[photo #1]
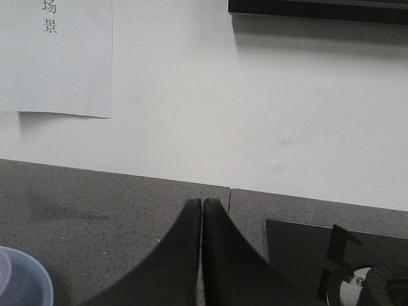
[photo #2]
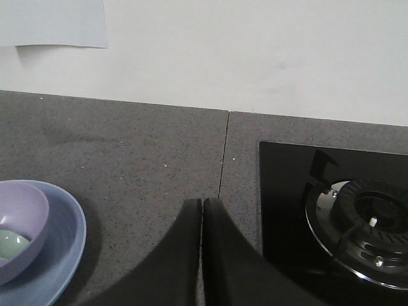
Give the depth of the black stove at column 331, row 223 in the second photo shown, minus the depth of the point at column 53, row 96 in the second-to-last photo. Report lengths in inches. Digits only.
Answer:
-7.8
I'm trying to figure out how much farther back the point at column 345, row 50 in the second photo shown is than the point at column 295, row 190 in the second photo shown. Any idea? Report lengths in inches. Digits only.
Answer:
3.3
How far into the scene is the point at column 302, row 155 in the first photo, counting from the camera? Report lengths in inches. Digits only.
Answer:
23.0
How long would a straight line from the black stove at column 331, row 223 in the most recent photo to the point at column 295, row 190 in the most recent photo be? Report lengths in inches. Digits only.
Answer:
3.0
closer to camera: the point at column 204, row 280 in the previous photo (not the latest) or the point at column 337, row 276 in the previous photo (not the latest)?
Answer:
point at column 204, row 280 in the previous photo (not the latest)
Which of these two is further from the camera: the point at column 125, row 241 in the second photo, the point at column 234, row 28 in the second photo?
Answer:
point at column 234, row 28 in the second photo
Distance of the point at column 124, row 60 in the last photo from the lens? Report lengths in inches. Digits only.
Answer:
24.9
